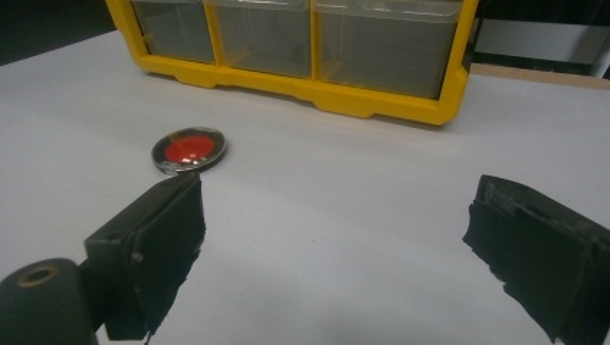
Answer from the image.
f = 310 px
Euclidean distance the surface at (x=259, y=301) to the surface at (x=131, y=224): 0.12 metres.
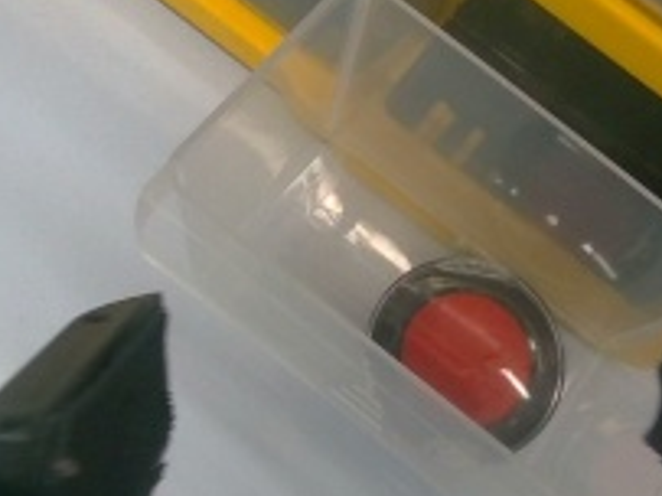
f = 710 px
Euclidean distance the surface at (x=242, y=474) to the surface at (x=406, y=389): 0.10 metres.
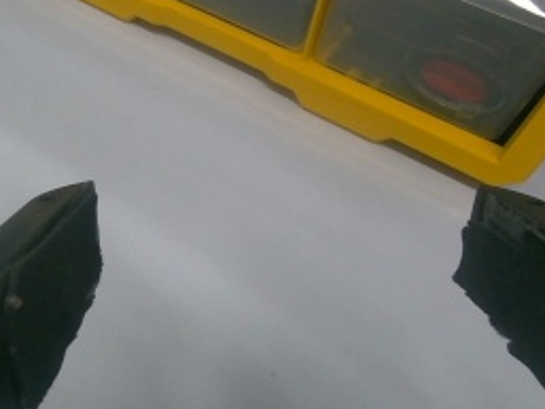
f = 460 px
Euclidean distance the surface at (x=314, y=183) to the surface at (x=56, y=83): 0.16 metres.
